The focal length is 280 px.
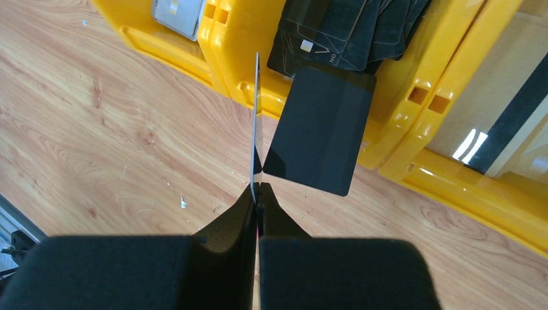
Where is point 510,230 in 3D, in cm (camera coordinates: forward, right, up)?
(16.1, 14.0, -4.6)

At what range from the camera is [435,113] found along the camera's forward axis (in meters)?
0.13

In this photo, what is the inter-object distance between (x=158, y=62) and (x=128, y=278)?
0.945ft

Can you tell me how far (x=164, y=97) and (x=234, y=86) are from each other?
4.94 inches

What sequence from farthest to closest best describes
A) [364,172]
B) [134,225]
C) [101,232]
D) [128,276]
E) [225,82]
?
[101,232], [134,225], [364,172], [225,82], [128,276]

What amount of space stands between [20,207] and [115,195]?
25.5cm

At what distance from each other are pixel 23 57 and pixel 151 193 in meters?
0.26

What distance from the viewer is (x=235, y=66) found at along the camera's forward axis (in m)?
0.18

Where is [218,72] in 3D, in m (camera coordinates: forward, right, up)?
(0.186, -0.036, 0.055)

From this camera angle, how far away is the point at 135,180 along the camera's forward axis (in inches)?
13.18

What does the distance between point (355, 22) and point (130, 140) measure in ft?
0.89

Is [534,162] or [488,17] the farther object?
[534,162]

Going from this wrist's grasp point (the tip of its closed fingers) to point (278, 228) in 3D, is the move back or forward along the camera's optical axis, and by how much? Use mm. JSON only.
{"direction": "back", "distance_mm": 64}

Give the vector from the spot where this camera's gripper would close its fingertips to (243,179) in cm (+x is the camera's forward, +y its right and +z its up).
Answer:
(12.2, -2.1, -0.6)

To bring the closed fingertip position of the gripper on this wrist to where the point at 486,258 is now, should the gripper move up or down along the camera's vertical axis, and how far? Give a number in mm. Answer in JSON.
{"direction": "down", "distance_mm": 57}

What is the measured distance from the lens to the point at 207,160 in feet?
0.93

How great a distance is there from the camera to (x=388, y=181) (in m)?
0.22

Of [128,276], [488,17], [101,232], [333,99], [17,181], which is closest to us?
[128,276]

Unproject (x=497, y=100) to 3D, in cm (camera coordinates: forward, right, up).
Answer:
(17.2, 14.1, 3.3)

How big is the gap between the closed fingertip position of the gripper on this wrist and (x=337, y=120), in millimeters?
57

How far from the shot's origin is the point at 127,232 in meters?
0.36

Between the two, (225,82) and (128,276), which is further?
(225,82)

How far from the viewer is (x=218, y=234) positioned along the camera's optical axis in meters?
0.08

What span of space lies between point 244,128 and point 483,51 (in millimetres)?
182

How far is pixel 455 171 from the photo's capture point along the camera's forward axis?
17.0 cm

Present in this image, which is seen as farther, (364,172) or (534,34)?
(364,172)

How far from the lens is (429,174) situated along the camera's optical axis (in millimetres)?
163
